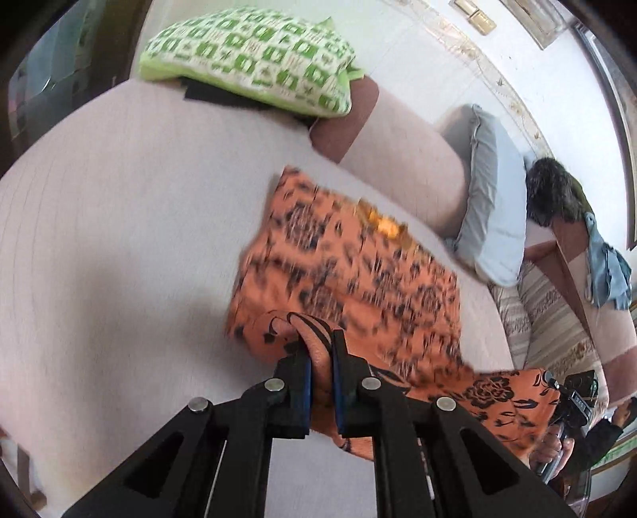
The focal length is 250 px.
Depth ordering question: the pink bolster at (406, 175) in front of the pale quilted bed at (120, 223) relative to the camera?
no

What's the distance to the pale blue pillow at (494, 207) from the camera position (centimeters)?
roughly 57.4 cm

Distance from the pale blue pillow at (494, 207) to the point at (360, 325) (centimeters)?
roughly 58.6 cm

